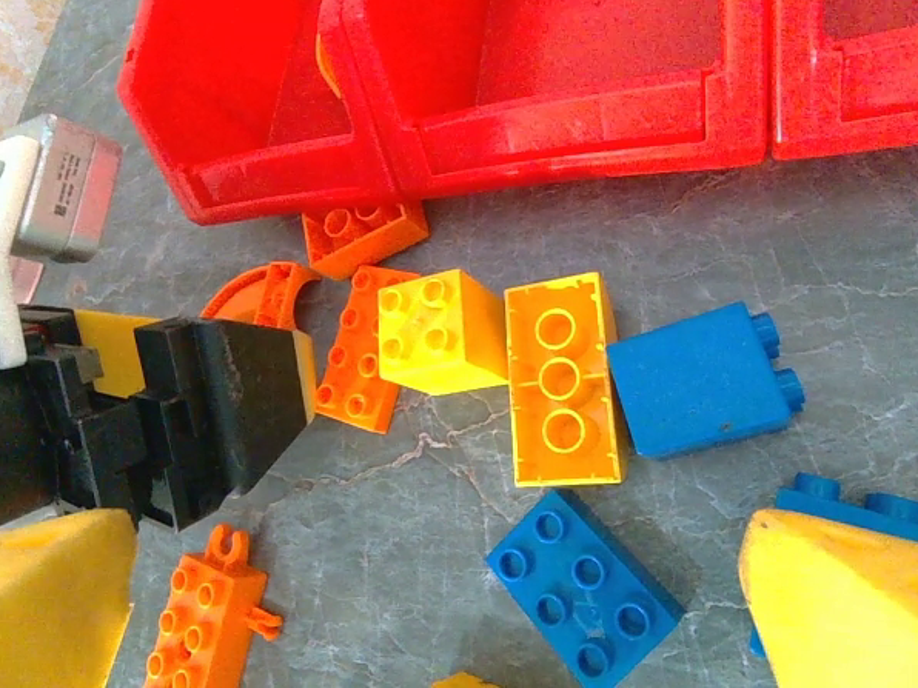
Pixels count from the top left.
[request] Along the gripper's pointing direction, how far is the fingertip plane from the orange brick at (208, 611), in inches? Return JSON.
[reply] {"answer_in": 3.5}
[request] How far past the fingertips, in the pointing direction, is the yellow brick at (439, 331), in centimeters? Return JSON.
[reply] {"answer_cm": 10.0}
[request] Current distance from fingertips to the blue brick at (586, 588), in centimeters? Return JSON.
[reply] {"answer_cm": 9.2}
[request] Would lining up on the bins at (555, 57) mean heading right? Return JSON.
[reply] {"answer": true}
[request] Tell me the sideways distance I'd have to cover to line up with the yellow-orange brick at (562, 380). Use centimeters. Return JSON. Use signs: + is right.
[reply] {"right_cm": 3.9}
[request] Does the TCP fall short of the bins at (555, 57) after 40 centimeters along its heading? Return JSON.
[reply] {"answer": false}
